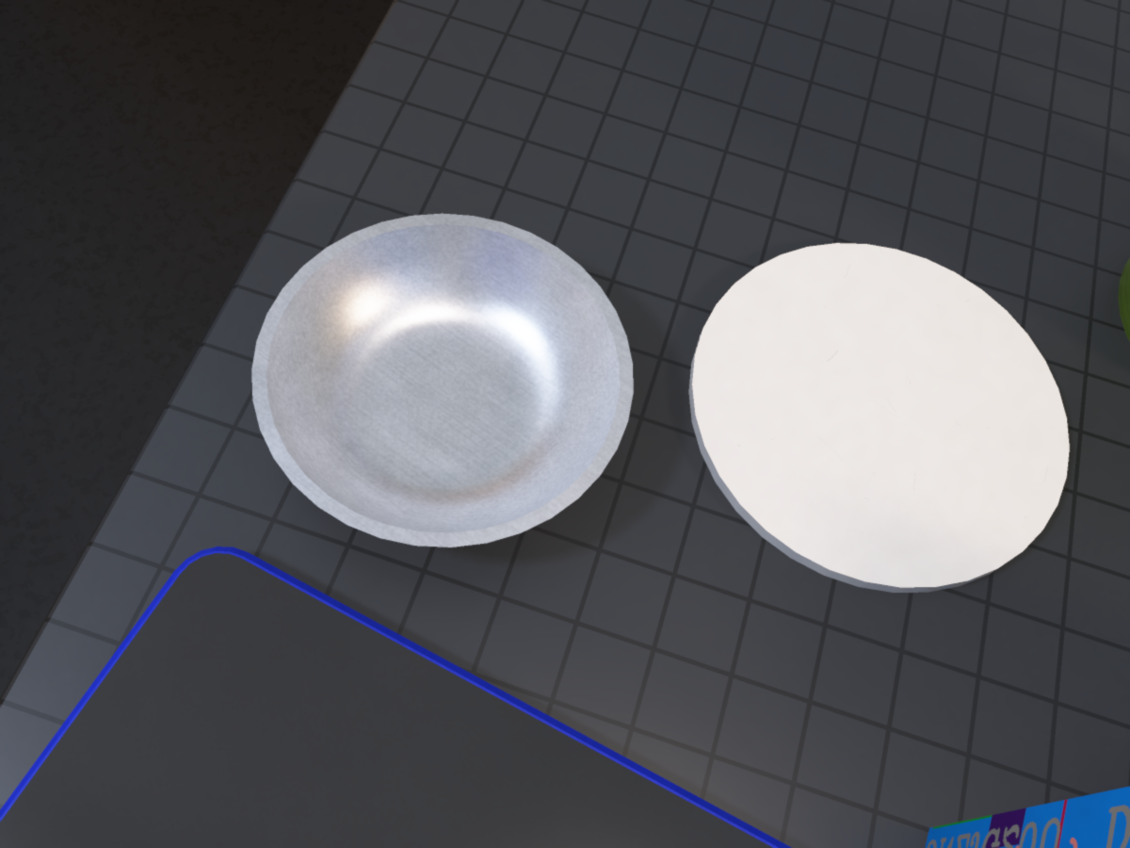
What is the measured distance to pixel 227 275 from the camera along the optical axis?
3.097ft

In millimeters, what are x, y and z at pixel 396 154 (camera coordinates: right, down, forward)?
(-44, -70, 270)

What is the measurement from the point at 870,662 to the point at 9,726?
175 mm

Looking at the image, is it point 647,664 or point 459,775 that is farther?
point 647,664

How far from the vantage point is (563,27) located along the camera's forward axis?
0.972 feet

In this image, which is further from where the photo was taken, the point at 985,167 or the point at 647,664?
the point at 985,167

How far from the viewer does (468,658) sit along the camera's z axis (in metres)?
0.215

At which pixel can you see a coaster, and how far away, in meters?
(879, 417), 0.245 meters

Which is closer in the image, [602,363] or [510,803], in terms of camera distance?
[510,803]

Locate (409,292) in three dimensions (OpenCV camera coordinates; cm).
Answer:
(-3.7, -3.1, 24.2)

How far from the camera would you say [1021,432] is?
24.7cm

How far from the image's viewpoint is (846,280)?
262 millimetres

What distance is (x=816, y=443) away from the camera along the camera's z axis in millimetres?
241

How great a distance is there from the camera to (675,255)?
0.265 meters

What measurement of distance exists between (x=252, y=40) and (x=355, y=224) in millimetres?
922

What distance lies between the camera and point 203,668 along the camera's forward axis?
20.1cm

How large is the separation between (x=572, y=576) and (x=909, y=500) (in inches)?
3.14

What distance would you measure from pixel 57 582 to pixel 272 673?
0.699 meters
